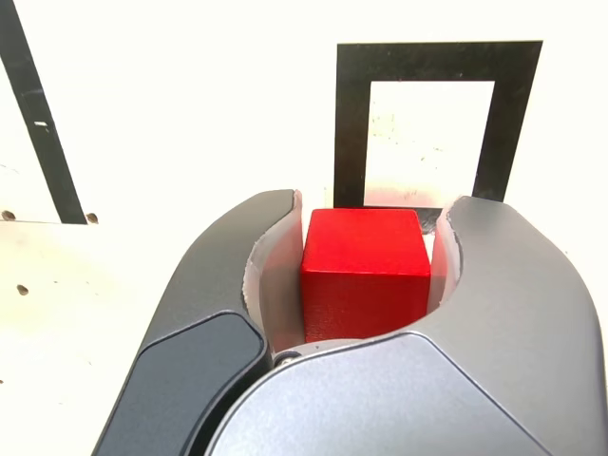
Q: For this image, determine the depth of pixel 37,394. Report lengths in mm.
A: The depth is 351 millimetres.
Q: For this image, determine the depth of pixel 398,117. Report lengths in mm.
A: The depth is 197 millimetres.
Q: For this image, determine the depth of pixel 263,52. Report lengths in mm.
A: The depth is 191 millimetres.
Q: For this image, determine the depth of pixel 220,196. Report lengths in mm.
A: The depth is 231 millimetres.
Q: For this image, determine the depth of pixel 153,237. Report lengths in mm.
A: The depth is 252 millimetres.
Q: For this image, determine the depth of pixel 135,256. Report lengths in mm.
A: The depth is 261 millimetres.
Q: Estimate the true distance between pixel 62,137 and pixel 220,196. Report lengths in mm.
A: Approximately 104 millimetres.
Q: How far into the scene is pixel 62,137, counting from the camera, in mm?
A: Maybe 227 millimetres.
